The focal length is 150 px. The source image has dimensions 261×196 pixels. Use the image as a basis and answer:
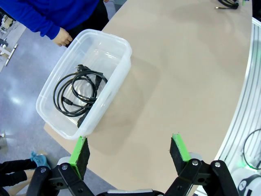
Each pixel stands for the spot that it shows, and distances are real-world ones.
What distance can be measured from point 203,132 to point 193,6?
534mm

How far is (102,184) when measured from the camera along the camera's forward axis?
1.295 meters

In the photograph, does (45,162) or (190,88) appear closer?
(190,88)

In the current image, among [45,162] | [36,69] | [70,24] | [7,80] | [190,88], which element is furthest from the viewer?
[7,80]

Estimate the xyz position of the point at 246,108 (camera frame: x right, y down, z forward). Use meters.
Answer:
(0.515, 0.033, 0.514)

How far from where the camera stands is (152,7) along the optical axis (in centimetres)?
56.4

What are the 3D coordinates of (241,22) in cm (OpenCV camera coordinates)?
(50.0, -35.4, 46.0)

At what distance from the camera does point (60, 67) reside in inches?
17.87

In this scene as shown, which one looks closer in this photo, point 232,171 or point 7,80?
point 232,171

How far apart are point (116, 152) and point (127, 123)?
10.1 cm

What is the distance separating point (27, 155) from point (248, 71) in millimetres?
2372

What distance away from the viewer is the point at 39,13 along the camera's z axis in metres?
0.527

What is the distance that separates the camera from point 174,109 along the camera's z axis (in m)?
0.444

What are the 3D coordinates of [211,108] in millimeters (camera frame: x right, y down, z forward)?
(255, 22, 419)

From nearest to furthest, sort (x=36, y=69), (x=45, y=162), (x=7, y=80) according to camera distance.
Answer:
1. (x=45, y=162)
2. (x=36, y=69)
3. (x=7, y=80)

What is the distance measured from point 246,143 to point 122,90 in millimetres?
569

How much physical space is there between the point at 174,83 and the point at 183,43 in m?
0.163

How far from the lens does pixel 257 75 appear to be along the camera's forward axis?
52.8 centimetres

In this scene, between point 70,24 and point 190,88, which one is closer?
point 190,88

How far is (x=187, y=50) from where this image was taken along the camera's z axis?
481mm

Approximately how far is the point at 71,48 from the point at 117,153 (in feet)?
1.247

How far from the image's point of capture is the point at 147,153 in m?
0.429

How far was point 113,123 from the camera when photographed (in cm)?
47.4
